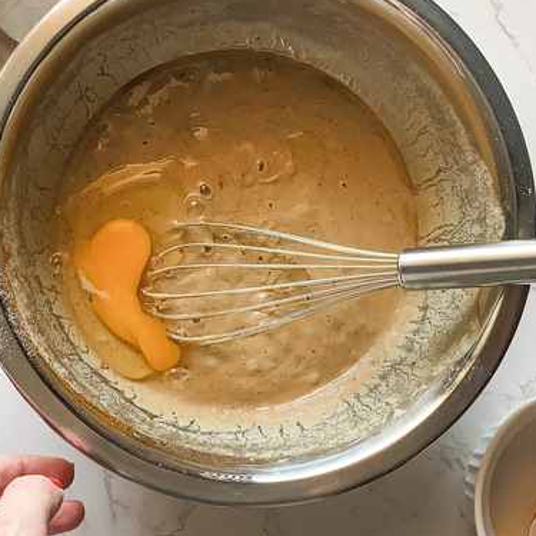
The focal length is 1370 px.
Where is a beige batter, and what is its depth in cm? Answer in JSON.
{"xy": [243, 180], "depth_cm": 63.7}
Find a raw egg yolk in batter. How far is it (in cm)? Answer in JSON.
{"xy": [120, 289], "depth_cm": 62.0}
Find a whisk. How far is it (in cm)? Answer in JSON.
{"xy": [356, 273], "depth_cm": 61.8}
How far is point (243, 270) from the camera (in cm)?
62.6
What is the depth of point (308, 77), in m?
0.64
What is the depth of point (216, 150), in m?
0.64
